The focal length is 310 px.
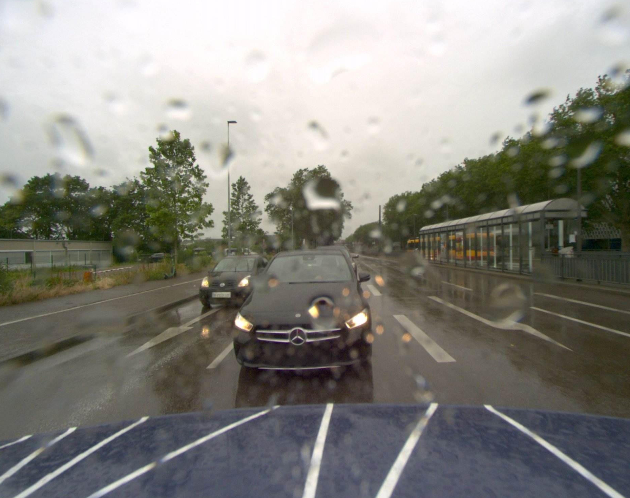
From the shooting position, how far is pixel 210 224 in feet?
67.9

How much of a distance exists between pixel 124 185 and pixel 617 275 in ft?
223

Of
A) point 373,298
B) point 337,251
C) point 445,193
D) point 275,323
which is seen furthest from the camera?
point 445,193

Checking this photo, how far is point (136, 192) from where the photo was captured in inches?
2328

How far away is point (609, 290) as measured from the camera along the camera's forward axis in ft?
28.5

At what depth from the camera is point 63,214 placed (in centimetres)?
5959

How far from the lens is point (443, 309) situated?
776 centimetres

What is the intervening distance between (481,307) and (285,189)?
54520 millimetres

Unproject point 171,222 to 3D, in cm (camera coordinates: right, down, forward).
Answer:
(-842, -159, 1874)

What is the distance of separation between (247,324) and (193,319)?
477 centimetres

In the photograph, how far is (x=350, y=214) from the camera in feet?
208

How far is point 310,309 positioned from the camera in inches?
148

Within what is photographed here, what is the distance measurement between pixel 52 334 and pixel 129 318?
1569 millimetres

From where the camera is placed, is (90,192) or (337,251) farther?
(90,192)

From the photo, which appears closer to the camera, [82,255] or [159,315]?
[159,315]

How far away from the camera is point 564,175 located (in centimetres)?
3274

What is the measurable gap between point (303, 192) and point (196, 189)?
36575 mm

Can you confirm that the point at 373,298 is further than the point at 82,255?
No

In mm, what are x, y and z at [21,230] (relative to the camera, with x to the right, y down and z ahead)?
(-54878, -3534, 61052)

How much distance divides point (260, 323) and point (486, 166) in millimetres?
48238

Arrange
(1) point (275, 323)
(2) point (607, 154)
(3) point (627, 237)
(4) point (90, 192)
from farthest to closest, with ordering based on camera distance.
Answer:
1. (4) point (90, 192)
2. (3) point (627, 237)
3. (2) point (607, 154)
4. (1) point (275, 323)

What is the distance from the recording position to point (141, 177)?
61.7ft

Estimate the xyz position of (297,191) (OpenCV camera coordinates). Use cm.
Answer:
(-299, -1039, 5647)
